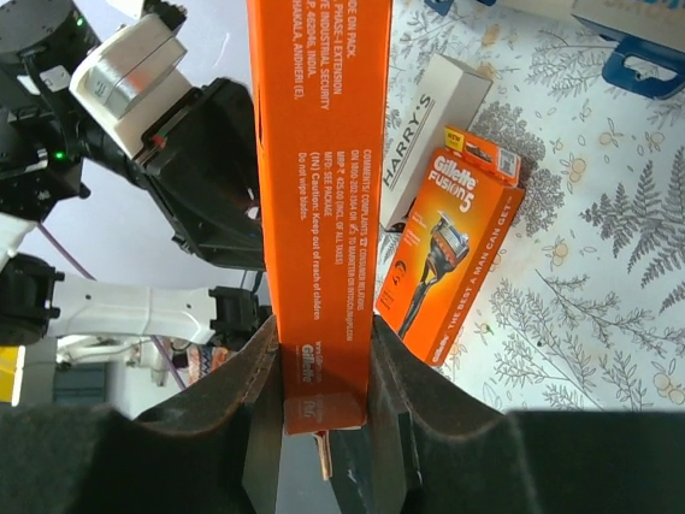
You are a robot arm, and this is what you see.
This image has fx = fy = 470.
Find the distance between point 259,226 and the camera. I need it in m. 0.296 meters.
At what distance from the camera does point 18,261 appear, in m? 0.507 meters.
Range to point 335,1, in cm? 8.3 centimeters.
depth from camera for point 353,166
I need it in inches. 3.9 inches.
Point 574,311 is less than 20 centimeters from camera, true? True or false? False.
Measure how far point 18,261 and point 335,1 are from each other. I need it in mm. 555 millimeters.
